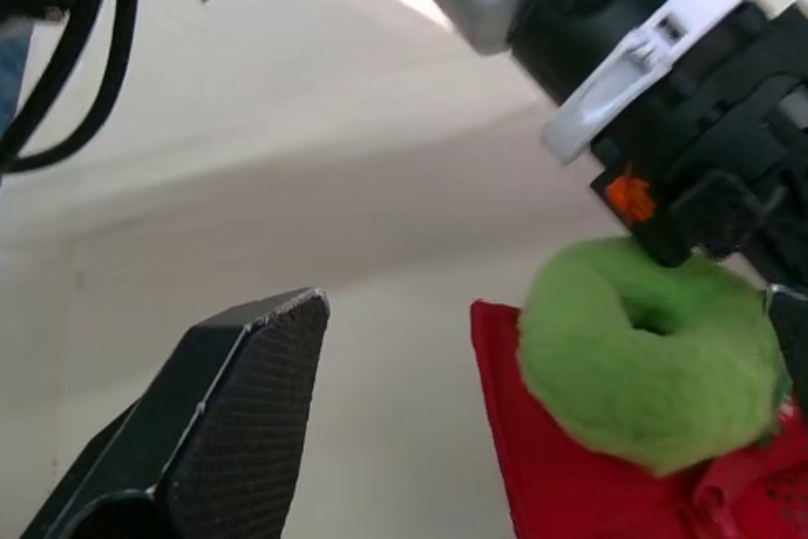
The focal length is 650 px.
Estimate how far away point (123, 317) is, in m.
0.200
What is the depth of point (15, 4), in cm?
16.3
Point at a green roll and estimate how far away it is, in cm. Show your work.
Location: (649, 364)
Edges: (522, 306), (780, 403)
Size in the image = sqrt((780 - 522)^2 + (403 - 306)^2) = 276 px
Physical size ≈ 5.3 cm
Distance from the camera = focal length * physical size / size in the image = 650 * 5.3 / 276 = 12.5 cm
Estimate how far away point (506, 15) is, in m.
0.152
